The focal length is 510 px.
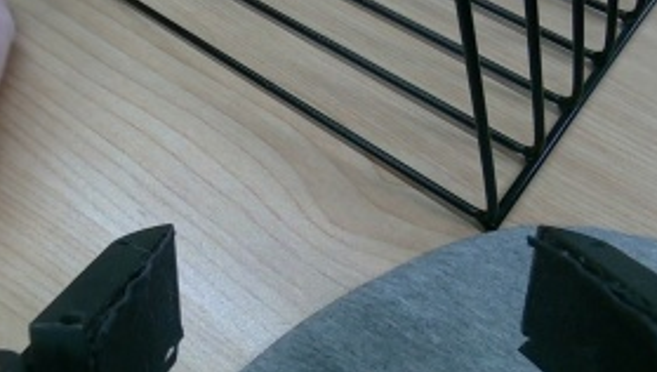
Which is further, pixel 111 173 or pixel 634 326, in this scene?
pixel 111 173

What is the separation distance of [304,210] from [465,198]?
0.178ft

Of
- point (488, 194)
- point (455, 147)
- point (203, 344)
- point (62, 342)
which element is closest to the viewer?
point (62, 342)

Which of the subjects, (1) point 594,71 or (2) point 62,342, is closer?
(2) point 62,342

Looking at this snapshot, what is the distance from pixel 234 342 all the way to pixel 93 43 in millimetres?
139

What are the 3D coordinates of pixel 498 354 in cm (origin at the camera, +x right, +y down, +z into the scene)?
(4.7, 4.7, 14.2)

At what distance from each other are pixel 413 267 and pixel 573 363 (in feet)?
0.241

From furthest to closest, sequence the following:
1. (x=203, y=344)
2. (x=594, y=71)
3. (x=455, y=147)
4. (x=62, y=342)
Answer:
(x=594, y=71) → (x=455, y=147) → (x=203, y=344) → (x=62, y=342)

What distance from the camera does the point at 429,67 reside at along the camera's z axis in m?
0.208

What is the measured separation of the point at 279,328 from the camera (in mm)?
148

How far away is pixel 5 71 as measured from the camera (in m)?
0.198

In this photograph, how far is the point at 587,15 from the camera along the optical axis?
0.229m

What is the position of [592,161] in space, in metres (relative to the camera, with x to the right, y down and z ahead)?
(0.094, -0.008, 0.187)

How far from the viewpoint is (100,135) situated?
7.20 inches

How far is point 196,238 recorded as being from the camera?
0.531ft

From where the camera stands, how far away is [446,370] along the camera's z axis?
138mm

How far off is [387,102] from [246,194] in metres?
0.066

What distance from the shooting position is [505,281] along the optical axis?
153 mm

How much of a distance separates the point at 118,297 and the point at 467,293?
107 mm

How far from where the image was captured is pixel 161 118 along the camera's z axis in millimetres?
188

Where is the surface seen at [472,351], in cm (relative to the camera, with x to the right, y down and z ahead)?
(4.0, 4.6, 14.1)

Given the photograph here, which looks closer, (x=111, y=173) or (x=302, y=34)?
(x=111, y=173)

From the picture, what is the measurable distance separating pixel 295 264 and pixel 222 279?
0.023 meters
